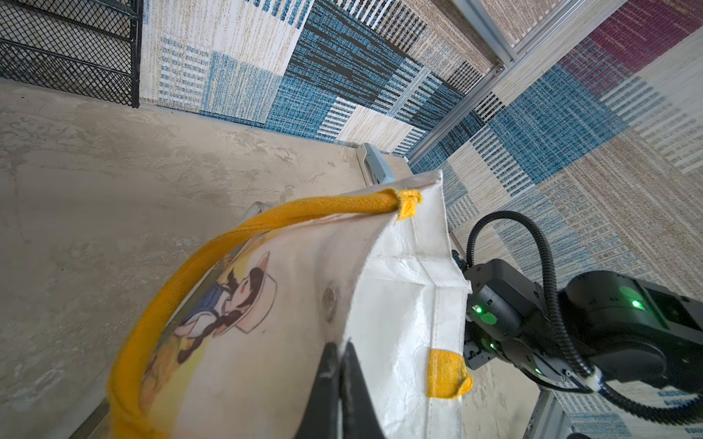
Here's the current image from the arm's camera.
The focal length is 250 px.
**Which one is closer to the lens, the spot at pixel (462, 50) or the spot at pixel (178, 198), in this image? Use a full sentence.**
Between the spot at pixel (462, 50) and the spot at pixel (178, 198), the one more in the foreground is the spot at pixel (178, 198).

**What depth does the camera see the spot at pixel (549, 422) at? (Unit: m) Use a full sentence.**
The distance between the camera and the spot at pixel (549, 422) comes out to 0.548 m.

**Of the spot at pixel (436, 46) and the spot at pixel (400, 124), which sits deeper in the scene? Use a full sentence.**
Given the spot at pixel (436, 46) and the spot at pixel (400, 124), the farther one from the lens is the spot at pixel (400, 124).

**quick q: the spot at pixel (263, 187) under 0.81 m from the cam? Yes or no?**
yes

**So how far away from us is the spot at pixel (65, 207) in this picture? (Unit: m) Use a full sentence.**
From the lens, the spot at pixel (65, 207) is about 0.275 m away.

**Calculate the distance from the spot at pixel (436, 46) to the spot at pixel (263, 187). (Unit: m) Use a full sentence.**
The distance separating the spot at pixel (436, 46) and the spot at pixel (263, 187) is roughly 0.487 m.

